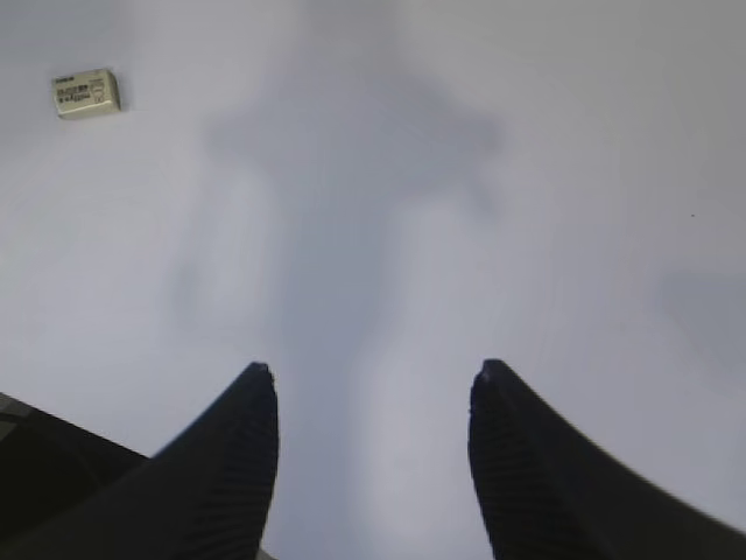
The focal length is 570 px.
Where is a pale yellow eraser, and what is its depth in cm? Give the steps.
Location: (89, 93)
Edge pixels: (55, 99), (116, 89)
Apparent span = sqrt((116 - 55)^2 + (99 - 89)^2) = 62 px
Actual span ≈ 3.4 cm
Depth = focal length * actual span / apparent span = 570 * 3.4 / 62 = 31.3 cm
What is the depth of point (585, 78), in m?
0.332
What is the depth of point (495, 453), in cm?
9.9
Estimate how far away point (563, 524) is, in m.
0.068
